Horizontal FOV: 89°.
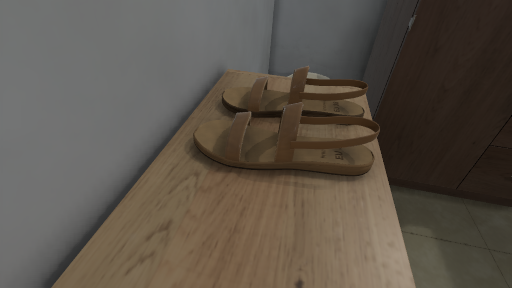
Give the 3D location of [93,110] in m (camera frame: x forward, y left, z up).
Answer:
(0.258, 0.160, 0.033)

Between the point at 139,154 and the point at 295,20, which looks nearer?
the point at 139,154

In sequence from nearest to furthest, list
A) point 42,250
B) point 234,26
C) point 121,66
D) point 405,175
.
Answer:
point 42,250, point 121,66, point 234,26, point 405,175

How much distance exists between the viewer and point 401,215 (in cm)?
109.0

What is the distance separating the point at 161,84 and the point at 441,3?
841 mm

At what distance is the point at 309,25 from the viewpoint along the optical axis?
125.6 cm

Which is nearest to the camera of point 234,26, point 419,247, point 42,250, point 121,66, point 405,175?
point 42,250

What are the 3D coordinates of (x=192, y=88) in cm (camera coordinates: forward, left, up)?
(48.3, 11.7, 10.2)

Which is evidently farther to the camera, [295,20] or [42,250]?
[295,20]

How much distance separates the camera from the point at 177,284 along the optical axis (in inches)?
9.28

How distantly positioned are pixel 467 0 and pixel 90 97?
3.199ft

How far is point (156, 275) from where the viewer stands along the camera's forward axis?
24.1 centimetres

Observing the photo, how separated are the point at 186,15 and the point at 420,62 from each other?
2.612ft

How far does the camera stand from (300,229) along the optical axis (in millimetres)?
288

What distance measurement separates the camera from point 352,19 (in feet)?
3.95

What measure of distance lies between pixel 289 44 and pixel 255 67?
1.250 feet

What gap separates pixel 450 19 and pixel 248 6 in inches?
23.67

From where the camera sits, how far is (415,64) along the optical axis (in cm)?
87.1

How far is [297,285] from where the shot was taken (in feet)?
0.79

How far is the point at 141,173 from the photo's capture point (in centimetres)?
36.3

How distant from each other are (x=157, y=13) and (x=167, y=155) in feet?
0.61

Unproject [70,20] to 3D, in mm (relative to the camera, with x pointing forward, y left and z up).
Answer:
(217, 154, 102)

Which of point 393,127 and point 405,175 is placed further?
point 405,175
